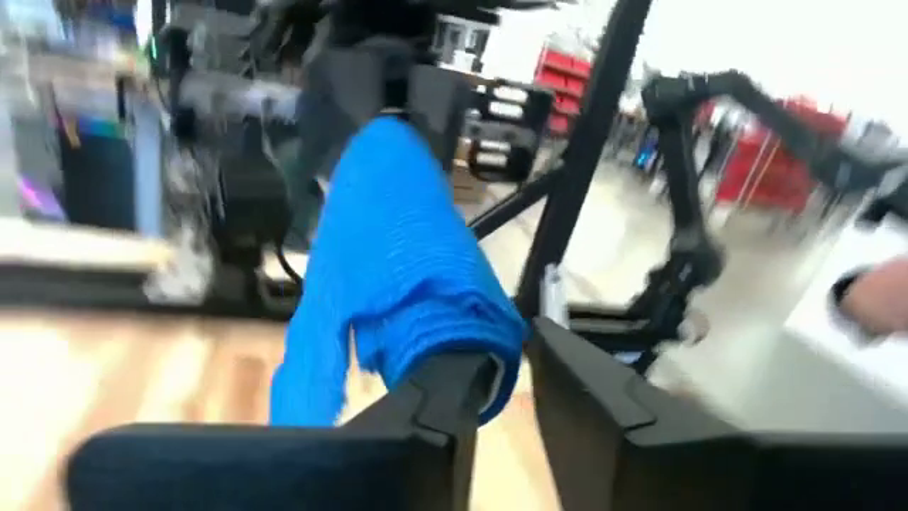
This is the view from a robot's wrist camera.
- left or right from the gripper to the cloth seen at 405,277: left
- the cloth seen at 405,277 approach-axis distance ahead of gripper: 0.006 m
